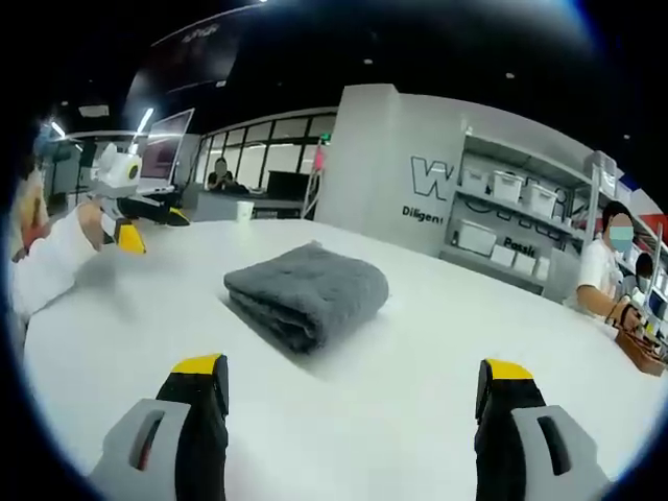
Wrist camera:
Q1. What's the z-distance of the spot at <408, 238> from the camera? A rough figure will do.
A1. 103 inches

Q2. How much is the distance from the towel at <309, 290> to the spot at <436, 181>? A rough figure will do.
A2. 101 inches

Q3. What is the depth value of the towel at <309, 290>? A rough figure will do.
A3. 9 inches

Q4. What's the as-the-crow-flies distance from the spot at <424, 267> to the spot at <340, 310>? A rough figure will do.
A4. 22 inches

